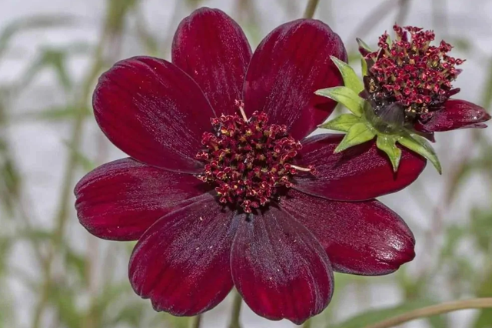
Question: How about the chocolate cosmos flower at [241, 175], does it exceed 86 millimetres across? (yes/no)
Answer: No

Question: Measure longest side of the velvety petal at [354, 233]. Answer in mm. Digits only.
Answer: 18

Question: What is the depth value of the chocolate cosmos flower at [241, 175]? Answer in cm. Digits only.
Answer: 13.3

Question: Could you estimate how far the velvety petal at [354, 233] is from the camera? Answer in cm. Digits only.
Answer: 12.5

